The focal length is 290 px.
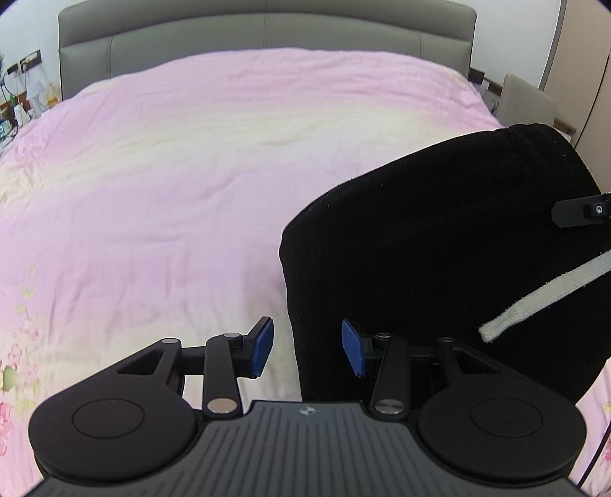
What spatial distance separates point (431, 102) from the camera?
687 mm

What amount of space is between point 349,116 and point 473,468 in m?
0.635

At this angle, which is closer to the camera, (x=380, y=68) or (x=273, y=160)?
(x=273, y=160)

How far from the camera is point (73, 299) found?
0.263m

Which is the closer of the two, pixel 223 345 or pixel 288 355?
pixel 223 345

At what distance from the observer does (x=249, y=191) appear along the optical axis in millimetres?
403

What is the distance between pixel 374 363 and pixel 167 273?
11.20 inches

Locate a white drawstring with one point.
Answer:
(542, 298)

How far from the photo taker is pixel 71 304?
259 millimetres

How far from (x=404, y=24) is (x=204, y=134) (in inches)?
44.53

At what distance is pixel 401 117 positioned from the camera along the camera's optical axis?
1.947ft

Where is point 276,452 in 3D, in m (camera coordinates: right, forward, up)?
(-0.006, 0.047, -0.039)

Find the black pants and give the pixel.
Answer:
[439, 244]

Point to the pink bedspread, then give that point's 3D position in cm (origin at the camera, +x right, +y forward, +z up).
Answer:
(191, 172), at (-18.3, 41.9, 14.0)

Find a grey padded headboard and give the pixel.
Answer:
[267,34]

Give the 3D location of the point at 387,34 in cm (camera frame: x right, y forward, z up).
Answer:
(36.0, 90.9, 97.8)

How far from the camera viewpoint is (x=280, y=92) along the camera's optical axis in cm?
58.3

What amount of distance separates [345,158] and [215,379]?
1.512ft

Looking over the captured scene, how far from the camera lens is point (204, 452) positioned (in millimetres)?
45

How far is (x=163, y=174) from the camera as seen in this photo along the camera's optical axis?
41.0 cm

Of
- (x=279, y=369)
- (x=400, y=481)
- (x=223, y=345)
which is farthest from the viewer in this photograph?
(x=279, y=369)
